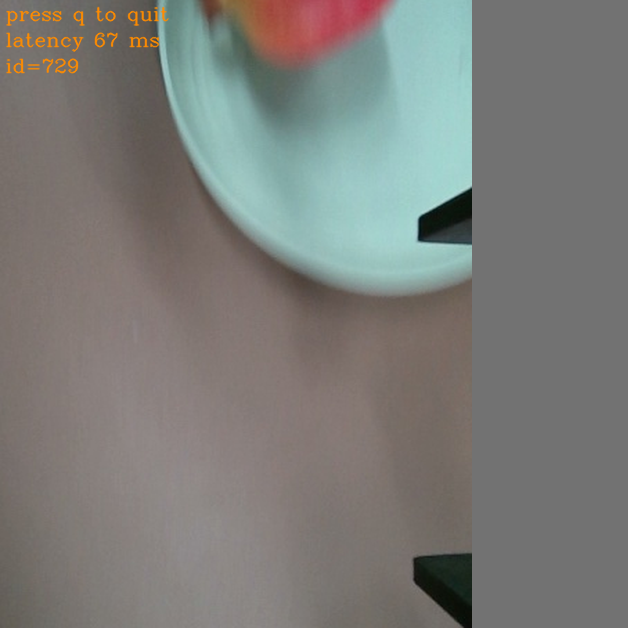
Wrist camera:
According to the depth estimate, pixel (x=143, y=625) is two hundred ninety-six millimetres from the camera.
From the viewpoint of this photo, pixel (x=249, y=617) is three hundred six millimetres away.
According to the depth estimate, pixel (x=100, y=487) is two hundred eighty-seven millimetres from the camera.
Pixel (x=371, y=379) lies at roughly three hundred seven millimetres from the camera.
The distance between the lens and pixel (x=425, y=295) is three hundred nine millimetres.
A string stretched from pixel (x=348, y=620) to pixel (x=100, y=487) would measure one hundred seventy-six millimetres.
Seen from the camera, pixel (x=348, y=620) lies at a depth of three hundred seventeen millimetres.
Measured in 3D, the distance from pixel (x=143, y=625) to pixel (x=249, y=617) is sixty-three millimetres.
